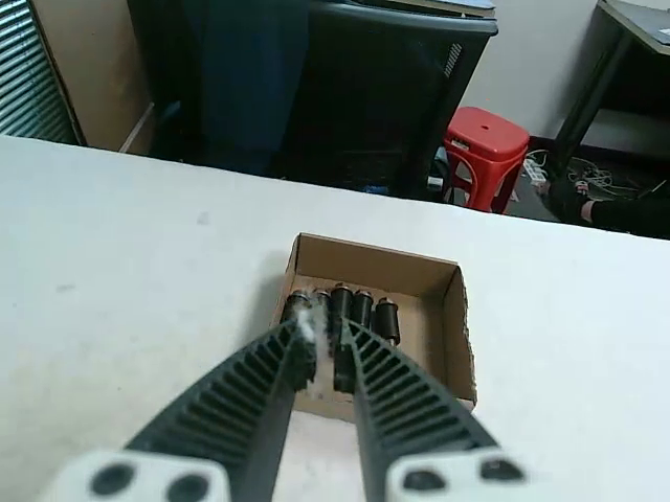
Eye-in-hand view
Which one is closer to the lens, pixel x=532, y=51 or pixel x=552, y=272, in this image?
pixel x=552, y=272

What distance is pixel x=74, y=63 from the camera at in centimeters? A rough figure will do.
106 centimetres

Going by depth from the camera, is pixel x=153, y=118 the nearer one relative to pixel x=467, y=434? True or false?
false

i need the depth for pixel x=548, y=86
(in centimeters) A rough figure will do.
206 centimetres

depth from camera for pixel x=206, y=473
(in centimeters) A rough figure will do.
7 centimetres

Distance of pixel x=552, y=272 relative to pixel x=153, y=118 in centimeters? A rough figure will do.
133 centimetres

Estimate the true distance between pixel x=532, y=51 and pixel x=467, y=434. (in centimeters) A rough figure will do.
220 centimetres

